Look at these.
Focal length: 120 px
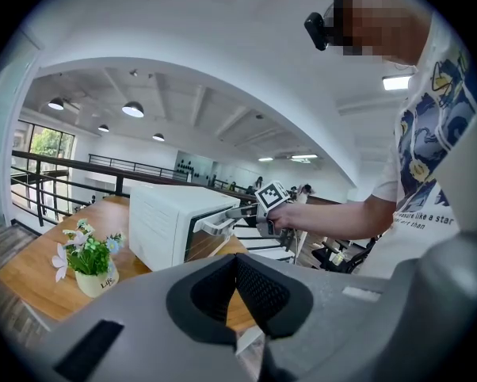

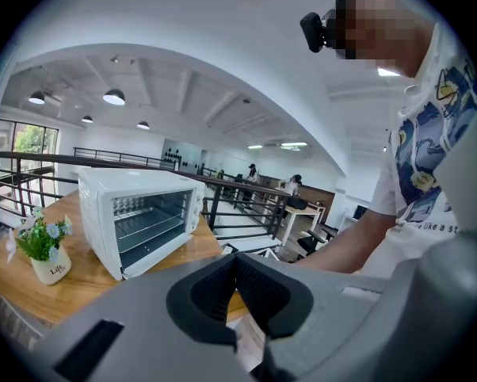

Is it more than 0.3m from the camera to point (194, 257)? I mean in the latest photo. Yes
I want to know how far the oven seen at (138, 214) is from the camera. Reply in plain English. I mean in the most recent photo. The distance from the camera to the oven seen at (138, 214) comes out to 0.45m.
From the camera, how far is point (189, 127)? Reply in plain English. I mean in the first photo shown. The picture puts point (189, 127) at a depth of 5.13m.
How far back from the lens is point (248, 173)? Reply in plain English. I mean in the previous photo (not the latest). From the lens, point (248, 173) is about 6.10m away.
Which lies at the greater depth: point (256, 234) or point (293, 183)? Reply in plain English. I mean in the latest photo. From the camera's viewpoint, the farther of point (256, 234) and point (293, 183) is point (293, 183).
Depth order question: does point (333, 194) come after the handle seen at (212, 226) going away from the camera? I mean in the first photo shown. Yes
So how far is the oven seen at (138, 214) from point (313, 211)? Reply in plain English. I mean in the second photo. From the oven seen at (138, 214) to point (313, 211) it is 3.15m.
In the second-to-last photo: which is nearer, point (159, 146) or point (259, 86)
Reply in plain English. Comparing how far point (159, 146) and point (259, 86) are from the camera, the nearer is point (259, 86).
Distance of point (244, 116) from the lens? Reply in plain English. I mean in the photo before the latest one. Seen from the camera, point (244, 116) lies at a depth of 3.64m.
